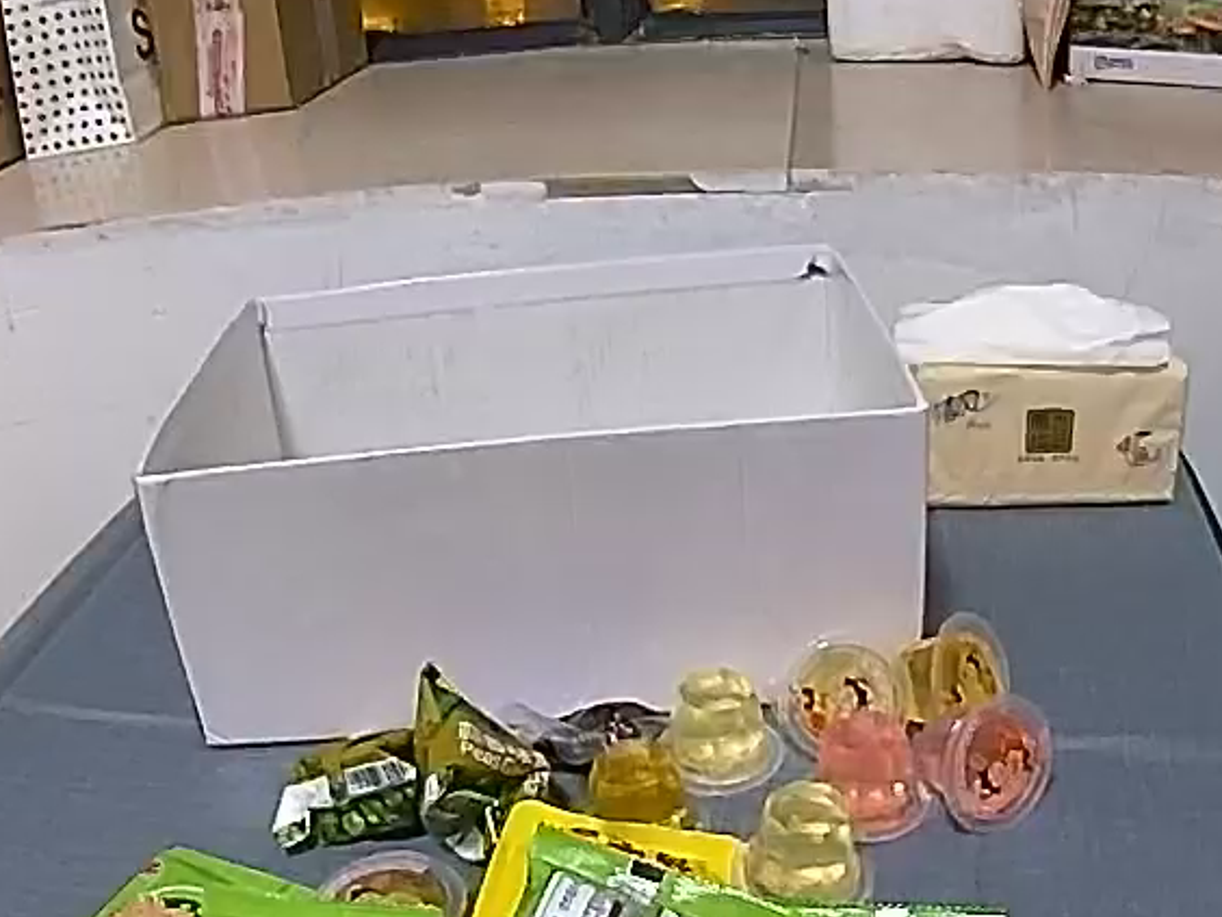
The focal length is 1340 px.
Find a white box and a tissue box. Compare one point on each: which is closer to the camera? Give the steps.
White box: pixel (583, 482), depth ≈ 45.6 cm
Tissue box: pixel (1017, 434), depth ≈ 60.7 cm
Compare the depths: 45.6 < 60.7
Closer: white box
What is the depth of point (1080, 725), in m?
0.486
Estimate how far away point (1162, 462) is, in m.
0.607
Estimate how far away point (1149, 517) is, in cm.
61.3
